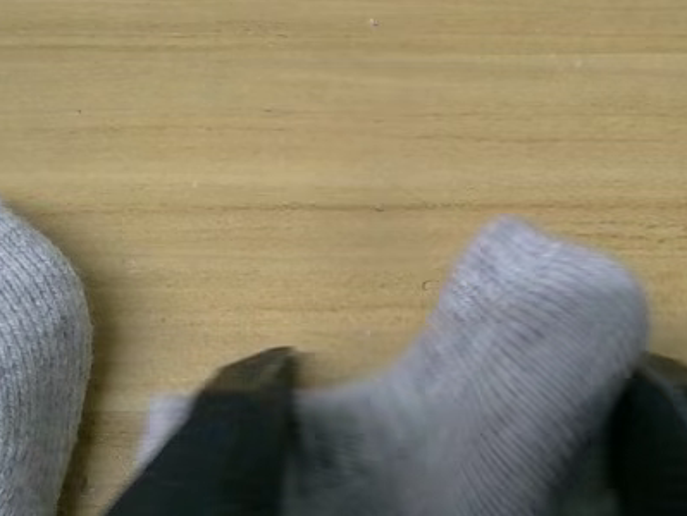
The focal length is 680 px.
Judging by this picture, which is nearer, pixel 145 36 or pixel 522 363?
pixel 522 363

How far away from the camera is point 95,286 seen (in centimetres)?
12.0

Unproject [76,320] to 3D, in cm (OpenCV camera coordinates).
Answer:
(-4.1, 1.0, 10.5)

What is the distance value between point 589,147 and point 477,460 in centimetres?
7.5

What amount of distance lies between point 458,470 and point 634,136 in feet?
0.273

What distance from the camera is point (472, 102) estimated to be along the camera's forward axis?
5.45 inches

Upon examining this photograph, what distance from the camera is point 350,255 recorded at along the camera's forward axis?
0.122 m

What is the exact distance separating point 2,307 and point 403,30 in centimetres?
9.8

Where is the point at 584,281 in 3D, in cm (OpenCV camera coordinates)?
(3.0, 0.3, 8.2)

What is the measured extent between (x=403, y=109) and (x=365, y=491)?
8.0cm

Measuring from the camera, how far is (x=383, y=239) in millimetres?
123

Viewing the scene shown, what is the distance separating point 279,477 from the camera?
74mm

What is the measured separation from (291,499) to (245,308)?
0.122 feet

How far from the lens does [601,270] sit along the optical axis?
8.2 cm

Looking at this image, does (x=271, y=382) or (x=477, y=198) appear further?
(x=477, y=198)

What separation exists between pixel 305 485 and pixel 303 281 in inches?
1.57

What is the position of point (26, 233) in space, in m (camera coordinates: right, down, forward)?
(-0.050, -0.004, 0.108)

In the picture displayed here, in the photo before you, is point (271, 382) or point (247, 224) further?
point (247, 224)

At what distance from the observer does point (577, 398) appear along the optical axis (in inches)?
3.13

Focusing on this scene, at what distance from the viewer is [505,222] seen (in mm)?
96

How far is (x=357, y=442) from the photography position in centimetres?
9.0
